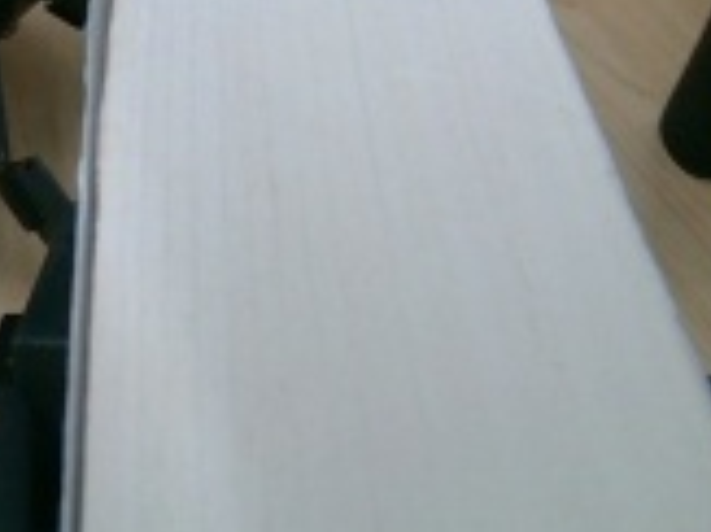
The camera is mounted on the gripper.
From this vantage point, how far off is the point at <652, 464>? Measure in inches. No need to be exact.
The depth is 3 inches.
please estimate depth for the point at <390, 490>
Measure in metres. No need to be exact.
Looks like 0.06 metres.
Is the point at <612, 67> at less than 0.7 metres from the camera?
yes
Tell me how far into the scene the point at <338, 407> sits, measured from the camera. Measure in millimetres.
I'd say 67 millimetres.
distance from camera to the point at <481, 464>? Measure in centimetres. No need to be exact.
Roughly 7 centimetres.
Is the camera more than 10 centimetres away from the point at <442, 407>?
no
